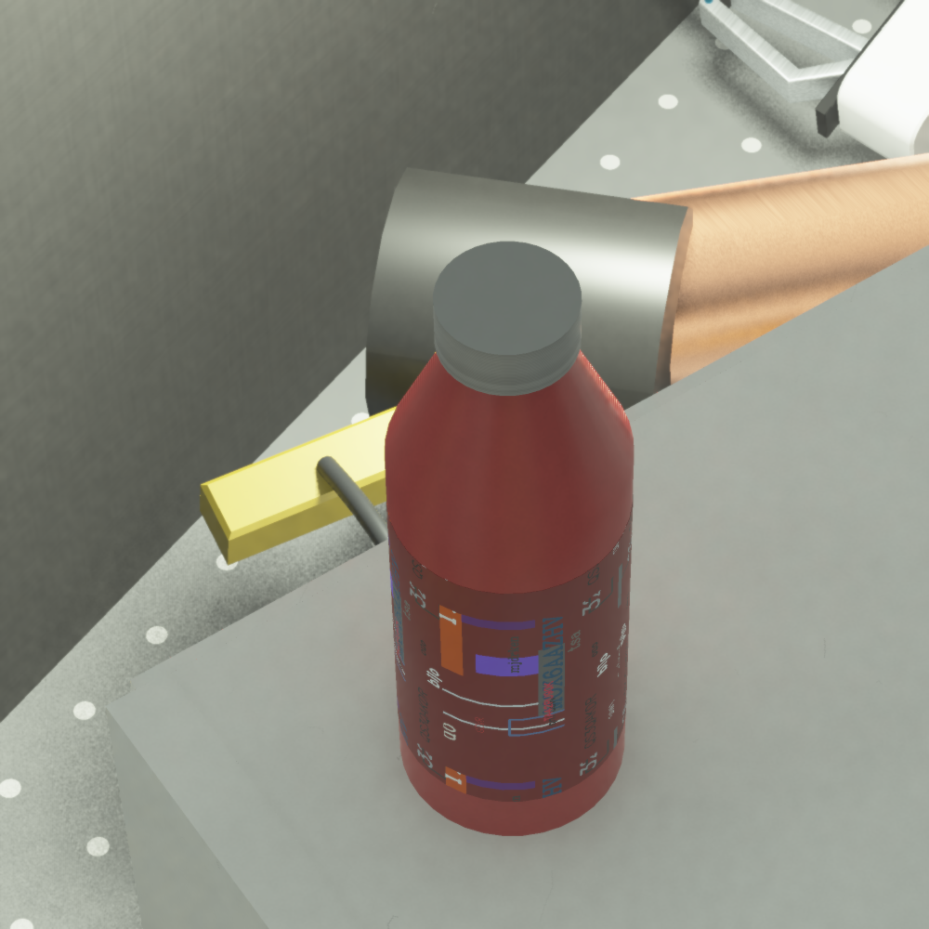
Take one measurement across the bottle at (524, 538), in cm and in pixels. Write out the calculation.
Actual size ≈ 5.2 cm
Edge pixels: (388, 538), (631, 538)
Apparent size = 631 - 388 = 243 px
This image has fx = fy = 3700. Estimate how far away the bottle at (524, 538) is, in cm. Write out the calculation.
Distance = focal length × actual size / apparent size = 3700 × 5.2 / 243 = 79.2 cm
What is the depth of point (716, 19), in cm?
171.2
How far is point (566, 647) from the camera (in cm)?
80.0
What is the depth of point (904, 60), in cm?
167.3
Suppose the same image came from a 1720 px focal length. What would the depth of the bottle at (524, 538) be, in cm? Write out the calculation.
Distance = focal length × actual size / apparent size = 1720 × 5.2 / 243 = 36.8 cm
